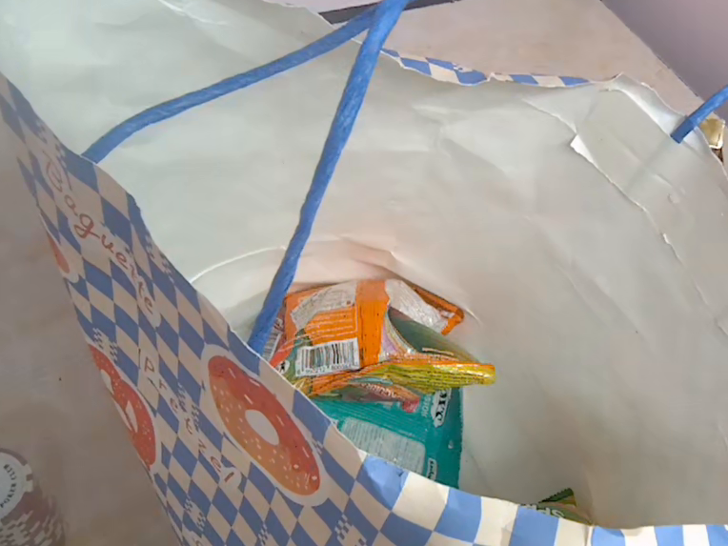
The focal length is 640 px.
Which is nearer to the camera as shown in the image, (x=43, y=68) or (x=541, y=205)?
(x=43, y=68)

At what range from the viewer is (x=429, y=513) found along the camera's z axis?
0.145m

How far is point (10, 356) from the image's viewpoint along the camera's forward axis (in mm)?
455

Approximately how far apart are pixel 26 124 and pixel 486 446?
0.320 m

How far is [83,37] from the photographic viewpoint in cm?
24.4

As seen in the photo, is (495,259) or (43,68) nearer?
(43,68)

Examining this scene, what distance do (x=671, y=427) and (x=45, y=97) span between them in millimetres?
285

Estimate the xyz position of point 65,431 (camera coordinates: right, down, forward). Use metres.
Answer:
(-0.174, 0.092, 0.429)

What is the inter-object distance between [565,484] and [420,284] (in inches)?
6.15

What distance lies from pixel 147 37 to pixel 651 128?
20.6 centimetres

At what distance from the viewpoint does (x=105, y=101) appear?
25.9cm

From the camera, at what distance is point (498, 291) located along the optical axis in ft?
1.286

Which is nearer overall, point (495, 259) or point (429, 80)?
point (429, 80)

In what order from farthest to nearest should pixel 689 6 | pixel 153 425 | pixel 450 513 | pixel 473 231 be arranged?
1. pixel 689 6
2. pixel 473 231
3. pixel 153 425
4. pixel 450 513

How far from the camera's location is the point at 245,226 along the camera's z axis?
0.391 metres

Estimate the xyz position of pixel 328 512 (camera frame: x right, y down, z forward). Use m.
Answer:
(-0.008, 0.056, 0.162)

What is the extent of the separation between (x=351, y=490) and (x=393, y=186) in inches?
9.47

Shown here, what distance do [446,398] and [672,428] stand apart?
13.8cm

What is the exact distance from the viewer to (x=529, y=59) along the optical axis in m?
0.721

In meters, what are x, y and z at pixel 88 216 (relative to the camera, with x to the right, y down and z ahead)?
(-0.076, -0.014, 0.208)

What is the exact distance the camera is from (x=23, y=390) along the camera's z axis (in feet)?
1.453

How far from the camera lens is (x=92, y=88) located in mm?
254

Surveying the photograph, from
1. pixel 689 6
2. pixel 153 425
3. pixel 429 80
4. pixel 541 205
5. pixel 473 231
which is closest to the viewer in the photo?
pixel 153 425
